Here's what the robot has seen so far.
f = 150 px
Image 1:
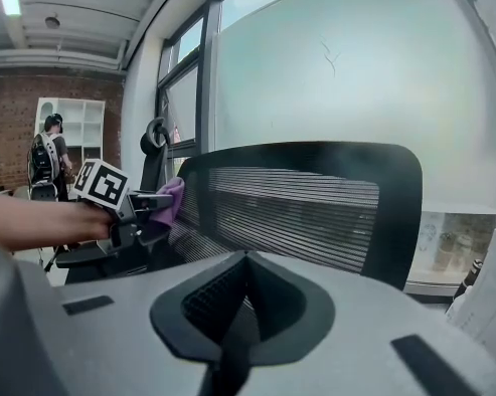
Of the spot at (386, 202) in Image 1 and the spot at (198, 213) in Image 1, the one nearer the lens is the spot at (386, 202) in Image 1.
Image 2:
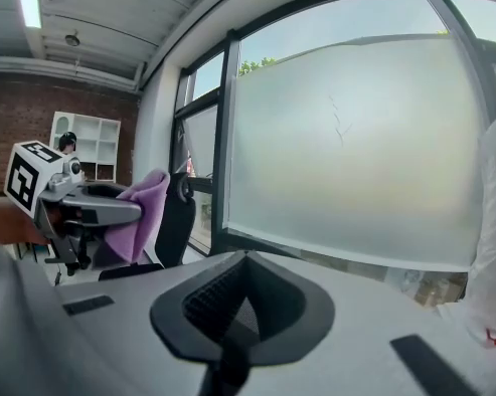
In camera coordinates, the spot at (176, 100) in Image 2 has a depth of 159.0 cm.
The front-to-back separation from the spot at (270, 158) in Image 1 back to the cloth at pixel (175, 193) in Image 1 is 11.7 cm.
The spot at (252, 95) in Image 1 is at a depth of 77.7 cm.
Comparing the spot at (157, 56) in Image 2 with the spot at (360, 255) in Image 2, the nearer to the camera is the spot at (360, 255) in Image 2.
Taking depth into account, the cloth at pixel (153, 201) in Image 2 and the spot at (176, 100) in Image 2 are 204.4 cm apart.
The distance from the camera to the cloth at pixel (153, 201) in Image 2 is 17.8 cm.
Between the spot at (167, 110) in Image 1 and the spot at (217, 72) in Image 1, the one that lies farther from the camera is the spot at (167, 110) in Image 1.
